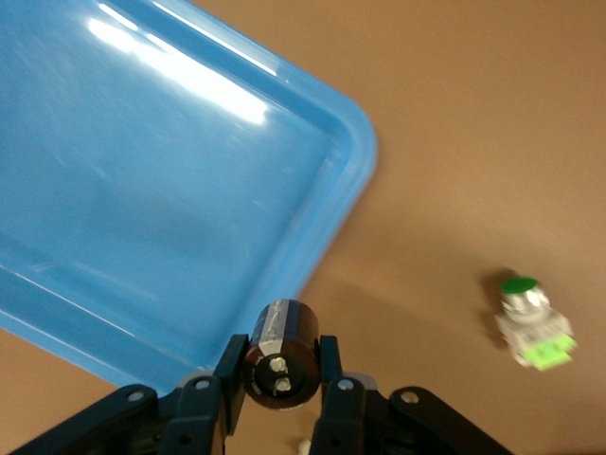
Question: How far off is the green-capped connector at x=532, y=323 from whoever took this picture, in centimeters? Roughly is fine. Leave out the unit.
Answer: 26

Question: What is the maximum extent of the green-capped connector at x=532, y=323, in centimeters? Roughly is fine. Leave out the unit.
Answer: 7

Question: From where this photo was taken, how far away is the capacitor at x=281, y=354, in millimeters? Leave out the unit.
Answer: 137

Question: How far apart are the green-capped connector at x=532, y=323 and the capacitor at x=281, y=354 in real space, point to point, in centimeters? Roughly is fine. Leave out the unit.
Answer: 22

